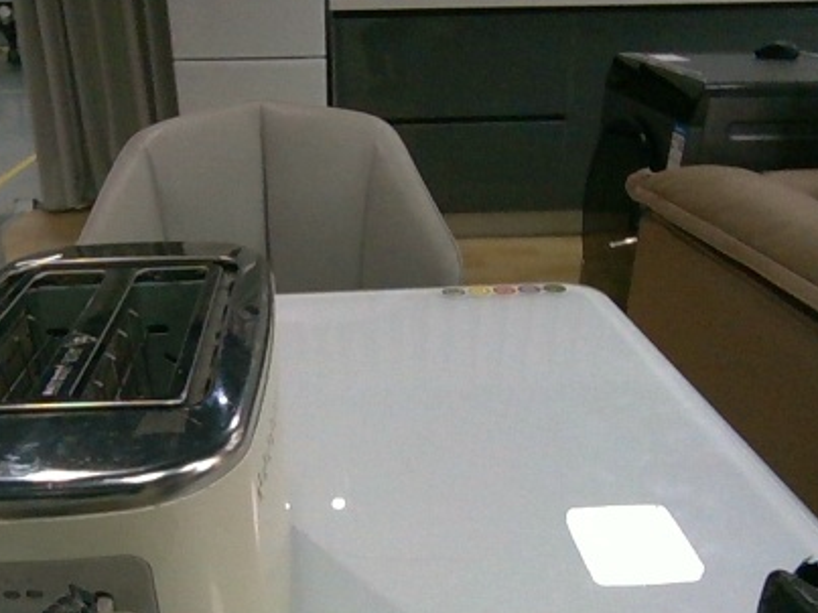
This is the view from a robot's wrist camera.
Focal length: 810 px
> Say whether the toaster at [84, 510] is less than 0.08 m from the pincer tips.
No
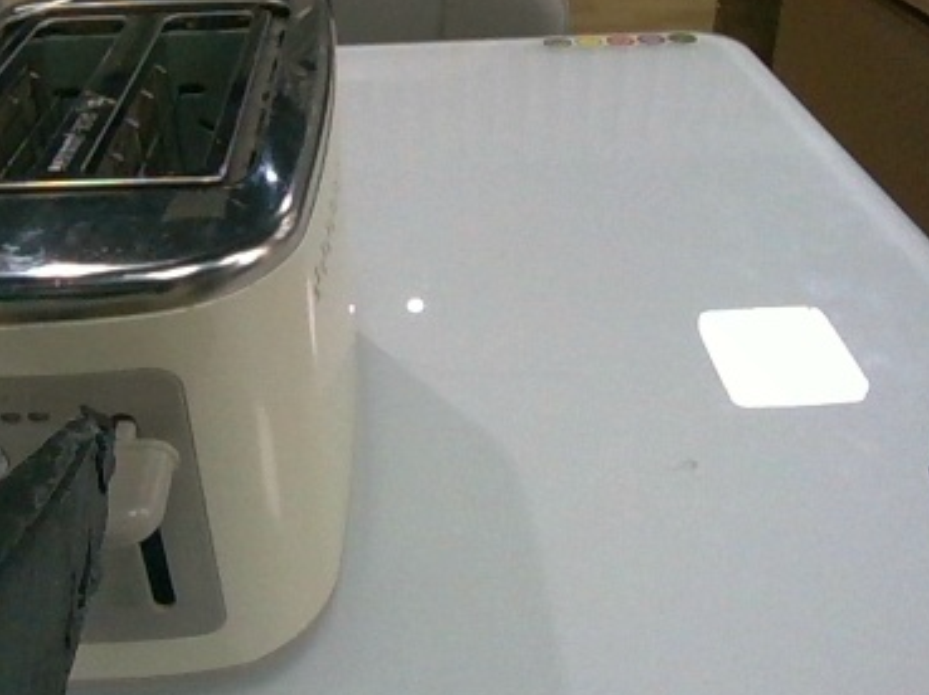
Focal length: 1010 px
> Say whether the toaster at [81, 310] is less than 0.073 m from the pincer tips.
No
